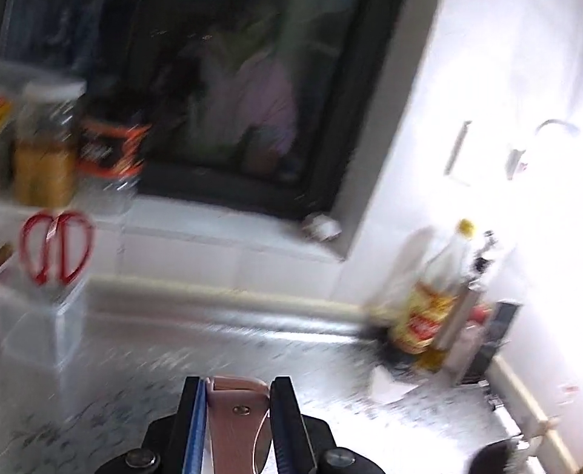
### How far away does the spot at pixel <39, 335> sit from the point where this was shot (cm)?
31.4

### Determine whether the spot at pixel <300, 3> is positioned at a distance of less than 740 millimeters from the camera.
Yes.

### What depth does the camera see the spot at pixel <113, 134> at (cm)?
37.2

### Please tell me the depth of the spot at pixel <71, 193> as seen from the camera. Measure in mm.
404

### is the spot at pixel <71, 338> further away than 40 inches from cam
No.

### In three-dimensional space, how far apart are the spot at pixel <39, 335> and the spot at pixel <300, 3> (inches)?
22.3

